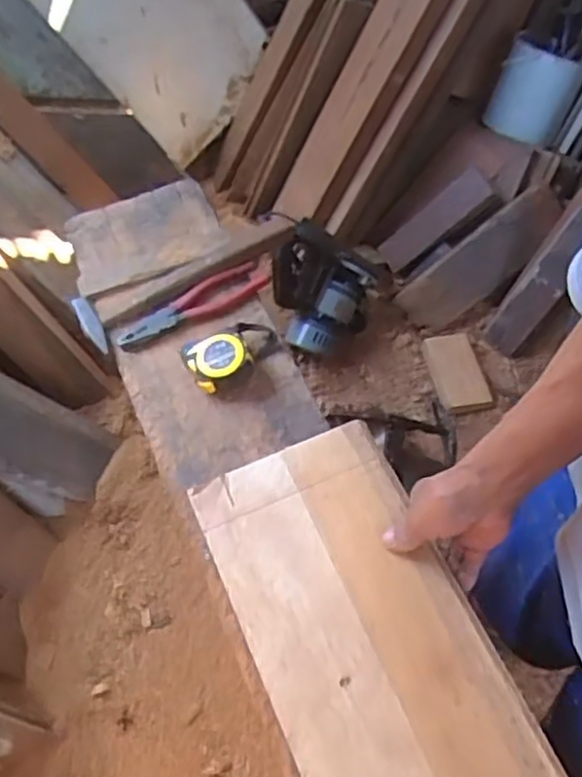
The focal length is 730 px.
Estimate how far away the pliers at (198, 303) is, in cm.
87.1
